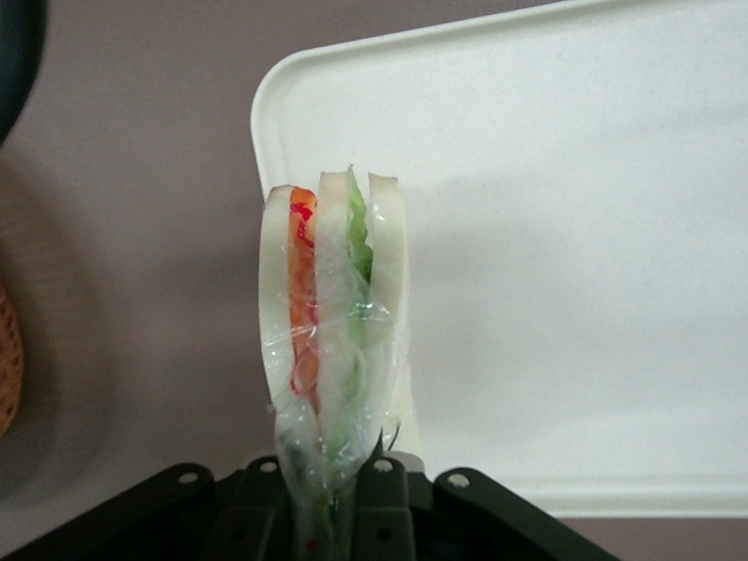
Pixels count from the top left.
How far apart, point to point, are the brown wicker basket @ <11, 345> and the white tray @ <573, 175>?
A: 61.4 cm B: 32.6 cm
B

